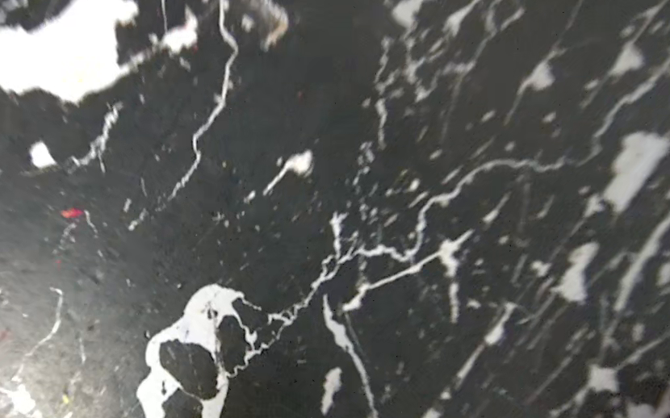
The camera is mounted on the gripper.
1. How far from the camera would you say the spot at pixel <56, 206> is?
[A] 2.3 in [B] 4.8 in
[B]
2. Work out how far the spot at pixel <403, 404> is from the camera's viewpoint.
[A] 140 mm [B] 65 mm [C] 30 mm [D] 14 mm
[A]
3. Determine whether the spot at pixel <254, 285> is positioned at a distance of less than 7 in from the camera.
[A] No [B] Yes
[B]
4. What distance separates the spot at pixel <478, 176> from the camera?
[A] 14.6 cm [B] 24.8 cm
[A]
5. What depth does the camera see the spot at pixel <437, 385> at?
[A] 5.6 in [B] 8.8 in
[A]
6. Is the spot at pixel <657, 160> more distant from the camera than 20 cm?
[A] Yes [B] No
[B]
